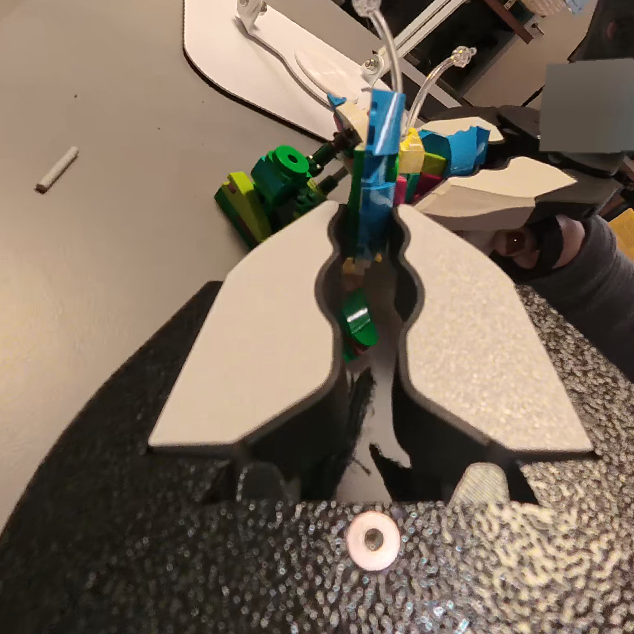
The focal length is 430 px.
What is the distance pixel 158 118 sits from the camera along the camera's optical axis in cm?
20.1

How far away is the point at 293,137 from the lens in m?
0.26

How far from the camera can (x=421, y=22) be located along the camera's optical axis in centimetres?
33.0

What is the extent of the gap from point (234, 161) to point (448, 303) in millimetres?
166

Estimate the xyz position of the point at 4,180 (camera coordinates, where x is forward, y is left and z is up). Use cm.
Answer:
(14.6, 9.9, 4.6)

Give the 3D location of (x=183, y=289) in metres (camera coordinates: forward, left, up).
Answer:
(0.165, 0.047, 0.012)

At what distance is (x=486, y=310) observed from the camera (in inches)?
3.37

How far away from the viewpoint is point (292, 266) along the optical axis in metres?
0.10

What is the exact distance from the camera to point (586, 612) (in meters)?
0.05

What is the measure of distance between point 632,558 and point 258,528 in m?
0.04

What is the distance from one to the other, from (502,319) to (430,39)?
3554 millimetres

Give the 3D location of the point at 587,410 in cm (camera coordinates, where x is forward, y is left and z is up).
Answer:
(6.8, -4.3, -1.4)

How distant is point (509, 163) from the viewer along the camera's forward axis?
18.4cm

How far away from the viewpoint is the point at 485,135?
173 mm

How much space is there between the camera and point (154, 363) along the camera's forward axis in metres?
0.08

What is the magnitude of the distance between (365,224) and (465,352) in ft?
0.19
